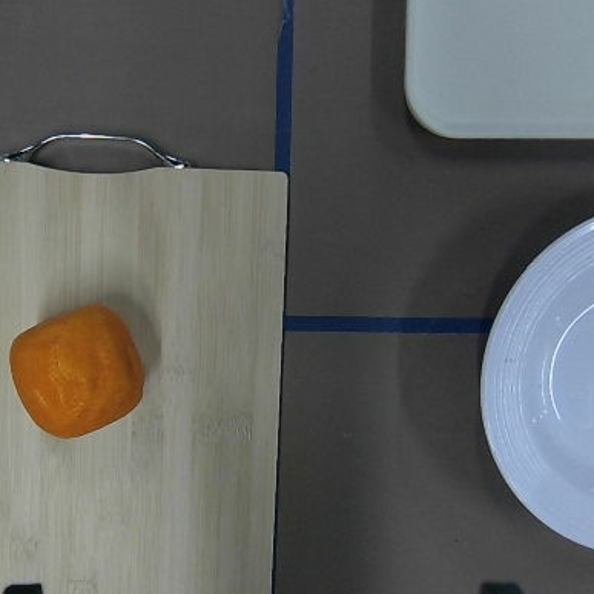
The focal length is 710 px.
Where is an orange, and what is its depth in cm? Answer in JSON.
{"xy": [79, 375], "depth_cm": 38.2}
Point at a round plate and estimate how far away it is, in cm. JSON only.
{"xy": [584, 398], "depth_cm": 46.5}
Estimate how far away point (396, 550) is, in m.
0.48
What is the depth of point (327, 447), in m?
0.47
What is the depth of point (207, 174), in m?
0.45
